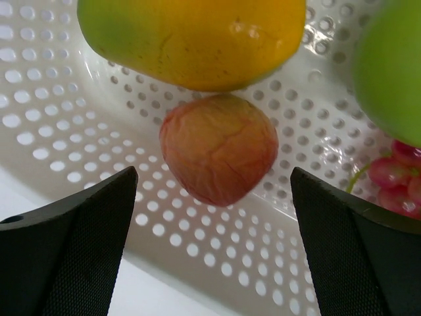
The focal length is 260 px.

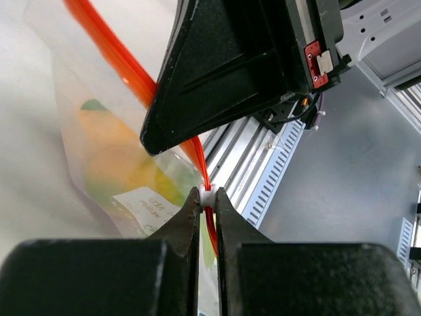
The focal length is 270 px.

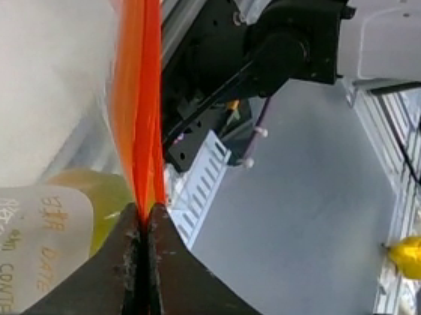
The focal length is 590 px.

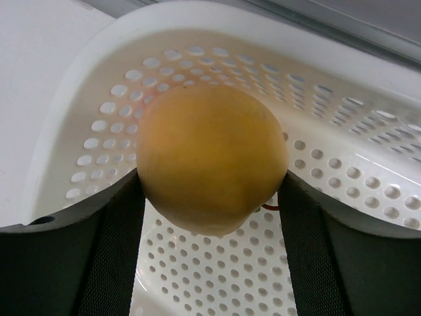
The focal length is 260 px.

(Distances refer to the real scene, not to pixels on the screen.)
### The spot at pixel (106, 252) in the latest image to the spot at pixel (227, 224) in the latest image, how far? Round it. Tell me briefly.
About 5cm, straight-line.

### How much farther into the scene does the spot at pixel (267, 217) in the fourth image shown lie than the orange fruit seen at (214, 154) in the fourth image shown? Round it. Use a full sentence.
The spot at pixel (267, 217) in the fourth image shown sits 7cm further back.

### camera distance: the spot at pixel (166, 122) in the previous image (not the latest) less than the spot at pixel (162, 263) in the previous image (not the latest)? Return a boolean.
False

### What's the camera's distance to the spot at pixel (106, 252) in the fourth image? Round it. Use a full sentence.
The camera is 9cm from the spot at pixel (106, 252) in the fourth image.

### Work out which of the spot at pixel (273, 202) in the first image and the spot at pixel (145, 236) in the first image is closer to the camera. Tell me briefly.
That's the spot at pixel (145, 236) in the first image.

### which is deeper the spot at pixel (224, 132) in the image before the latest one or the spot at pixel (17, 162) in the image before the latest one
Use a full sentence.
The spot at pixel (224, 132) in the image before the latest one is the more distant one.

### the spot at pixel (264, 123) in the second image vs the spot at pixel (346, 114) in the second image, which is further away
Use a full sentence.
The spot at pixel (346, 114) in the second image is the more distant one.

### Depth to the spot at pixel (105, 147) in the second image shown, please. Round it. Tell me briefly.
35cm from the camera.

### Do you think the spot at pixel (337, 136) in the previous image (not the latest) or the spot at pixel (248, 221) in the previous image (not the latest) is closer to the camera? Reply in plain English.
The spot at pixel (248, 221) in the previous image (not the latest), it seems.

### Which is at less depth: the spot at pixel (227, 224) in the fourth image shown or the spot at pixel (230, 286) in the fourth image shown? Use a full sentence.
The spot at pixel (227, 224) in the fourth image shown is the nearer one.

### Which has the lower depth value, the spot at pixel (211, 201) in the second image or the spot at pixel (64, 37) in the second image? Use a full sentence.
The spot at pixel (211, 201) in the second image is the nearer one.

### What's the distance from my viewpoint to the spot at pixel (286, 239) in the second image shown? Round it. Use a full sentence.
The camera is 45cm from the spot at pixel (286, 239) in the second image shown.

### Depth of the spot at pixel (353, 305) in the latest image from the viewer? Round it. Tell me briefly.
About 7cm from the camera.

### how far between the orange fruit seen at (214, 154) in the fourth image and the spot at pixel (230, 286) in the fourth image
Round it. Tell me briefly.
Around 13cm.

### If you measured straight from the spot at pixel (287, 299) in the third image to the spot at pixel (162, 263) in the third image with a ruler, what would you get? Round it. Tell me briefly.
~54cm

